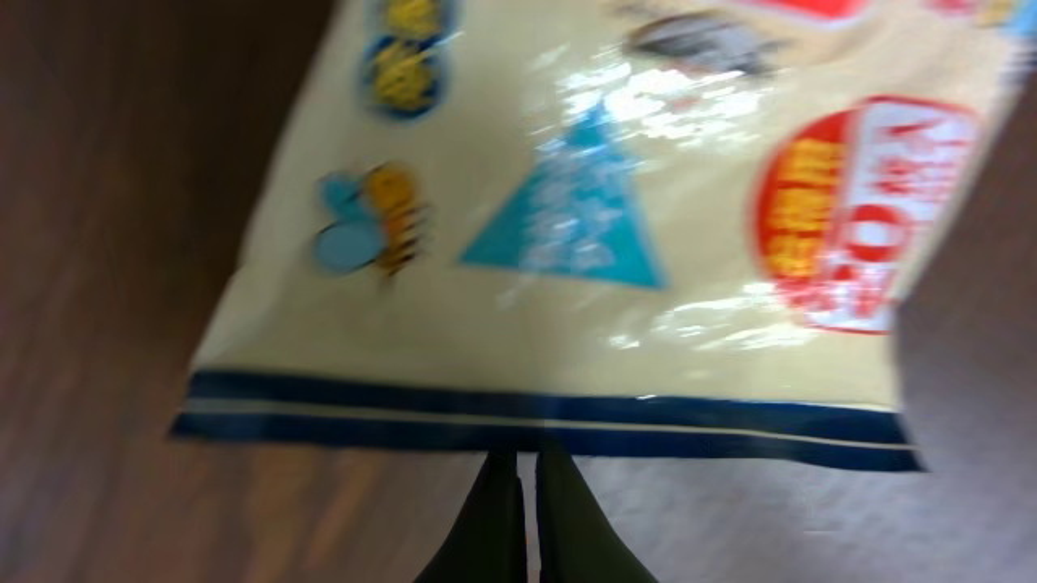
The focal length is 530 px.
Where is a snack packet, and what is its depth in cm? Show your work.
Position in the image: (616, 243)
Endpoints: (262, 204), (938, 235)
Size in the image = sqrt((938 - 262)^2 + (235 - 204)^2) = 677 px
True size ≈ 14.6 cm
Depth = focal length * true size / size in the image = 530 * 14.6 / 677 = 11.4 cm
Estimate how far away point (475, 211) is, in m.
0.109
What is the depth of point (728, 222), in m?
0.109
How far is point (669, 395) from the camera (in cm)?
12.0
